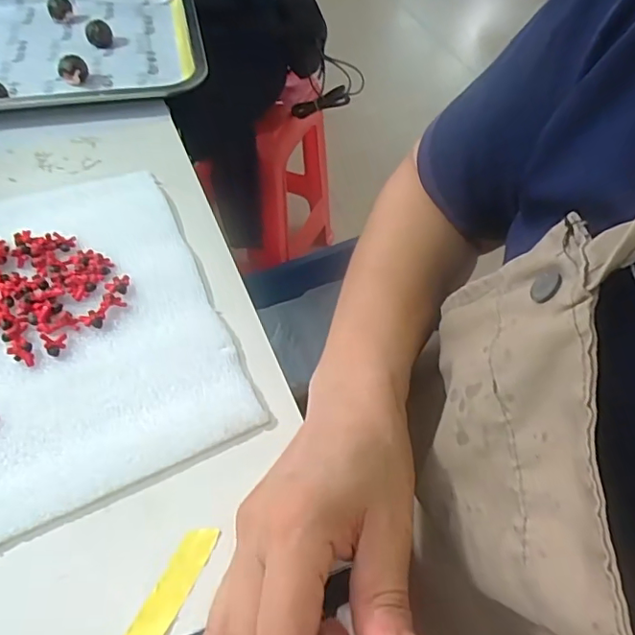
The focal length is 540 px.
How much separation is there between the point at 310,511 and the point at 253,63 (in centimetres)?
93.2

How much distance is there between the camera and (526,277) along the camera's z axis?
21.0 centimetres

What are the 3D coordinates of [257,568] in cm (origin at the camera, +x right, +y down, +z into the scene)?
(-2.1, 8.7, 18.9)

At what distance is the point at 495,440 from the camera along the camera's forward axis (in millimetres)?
203

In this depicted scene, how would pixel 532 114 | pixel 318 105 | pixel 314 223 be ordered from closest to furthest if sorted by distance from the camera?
pixel 532 114
pixel 318 105
pixel 314 223

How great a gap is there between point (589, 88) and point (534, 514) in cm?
15.2

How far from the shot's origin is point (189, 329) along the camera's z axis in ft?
1.099

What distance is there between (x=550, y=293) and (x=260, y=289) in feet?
3.138

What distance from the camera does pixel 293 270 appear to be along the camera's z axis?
1.108m

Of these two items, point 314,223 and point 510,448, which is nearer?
point 510,448

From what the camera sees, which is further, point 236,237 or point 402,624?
point 236,237

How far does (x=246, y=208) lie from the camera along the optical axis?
108.6cm

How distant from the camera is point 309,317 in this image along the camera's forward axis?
3.818 ft

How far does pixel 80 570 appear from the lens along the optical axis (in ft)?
0.830

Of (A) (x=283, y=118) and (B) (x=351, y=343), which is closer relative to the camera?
(B) (x=351, y=343)

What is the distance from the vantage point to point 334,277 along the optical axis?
116.7 centimetres

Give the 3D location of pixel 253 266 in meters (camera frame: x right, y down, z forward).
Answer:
(-0.135, -0.109, 1.149)

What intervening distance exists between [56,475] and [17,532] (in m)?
0.030

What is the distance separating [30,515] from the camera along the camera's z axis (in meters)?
0.261

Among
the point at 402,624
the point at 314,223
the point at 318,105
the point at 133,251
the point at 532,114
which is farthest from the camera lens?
the point at 314,223

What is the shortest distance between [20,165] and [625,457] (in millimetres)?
456

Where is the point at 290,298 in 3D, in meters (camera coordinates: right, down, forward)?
(-0.059, -0.040, 1.166)

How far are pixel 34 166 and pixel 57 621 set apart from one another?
34.0 cm
